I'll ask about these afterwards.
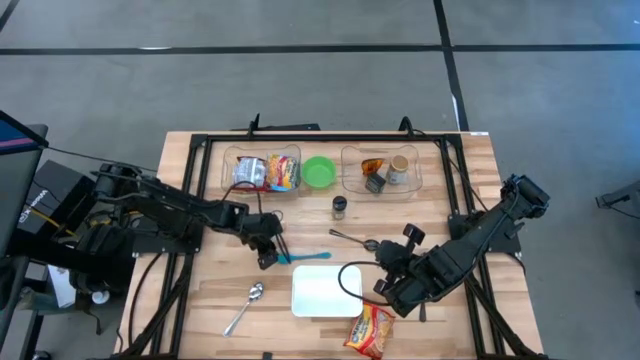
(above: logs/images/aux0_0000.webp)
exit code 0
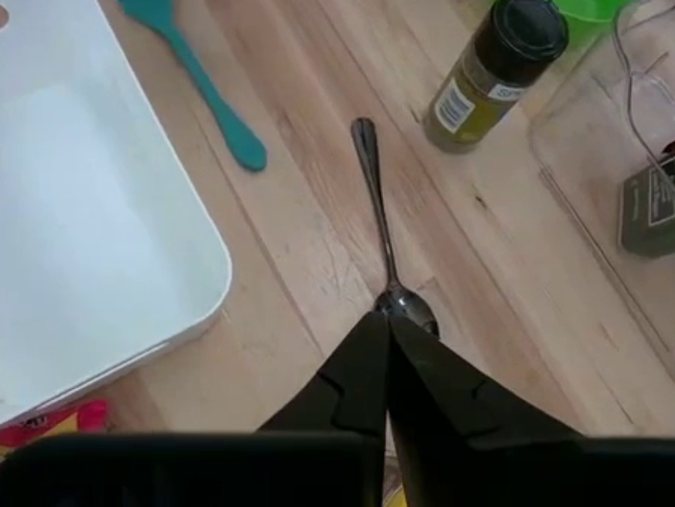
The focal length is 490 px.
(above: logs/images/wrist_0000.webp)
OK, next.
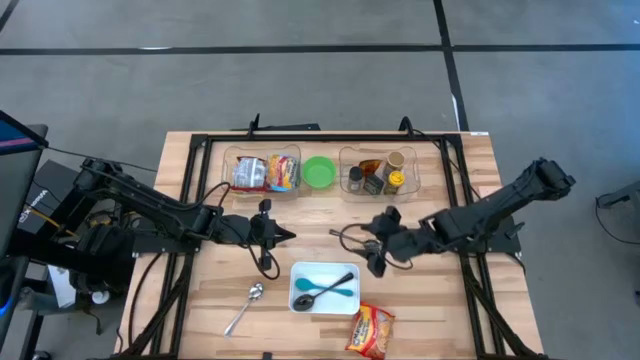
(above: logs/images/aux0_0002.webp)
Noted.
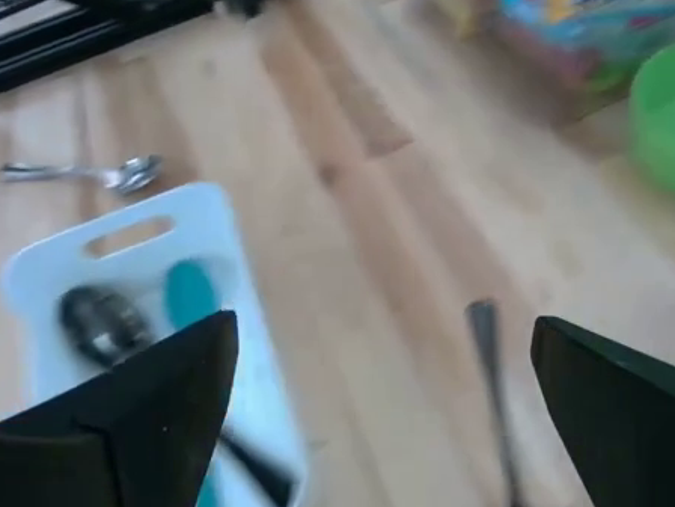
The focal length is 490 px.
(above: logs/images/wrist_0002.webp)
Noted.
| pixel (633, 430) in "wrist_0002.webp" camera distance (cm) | 7.3 |
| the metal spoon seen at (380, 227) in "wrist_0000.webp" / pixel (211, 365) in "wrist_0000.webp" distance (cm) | 13.4 |
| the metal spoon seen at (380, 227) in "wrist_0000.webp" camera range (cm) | 31.9 |
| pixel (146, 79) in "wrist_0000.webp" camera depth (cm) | 32.0 |
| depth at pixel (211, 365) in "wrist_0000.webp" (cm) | 27.8 |
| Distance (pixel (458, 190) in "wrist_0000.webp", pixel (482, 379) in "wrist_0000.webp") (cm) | 27.9 |
